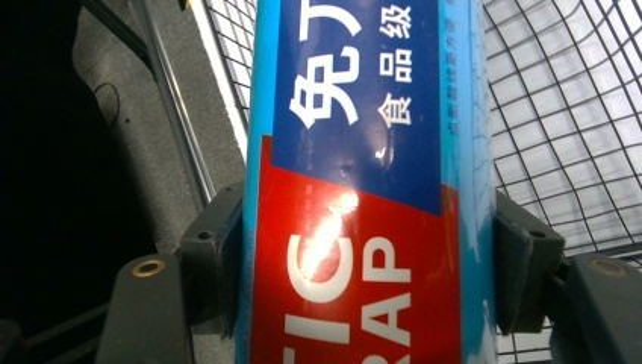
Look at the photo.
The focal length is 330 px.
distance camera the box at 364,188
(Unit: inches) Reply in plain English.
Relative to the camera, the box at 364,188 sits at a depth of 2.5 in.
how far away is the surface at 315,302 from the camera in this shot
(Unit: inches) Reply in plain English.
In camera coordinates, the surface at 315,302 has a depth of 2.5 in.
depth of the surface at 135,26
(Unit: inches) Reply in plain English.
The depth of the surface at 135,26 is 45.3 in.
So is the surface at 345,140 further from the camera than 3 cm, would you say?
yes
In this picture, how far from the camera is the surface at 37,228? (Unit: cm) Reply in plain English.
The estimated depth of the surface at 37,228 from the camera is 81.8 cm.
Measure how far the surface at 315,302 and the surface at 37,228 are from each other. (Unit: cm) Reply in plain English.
The direct distance between the surface at 315,302 and the surface at 37,228 works out to 104.2 cm.
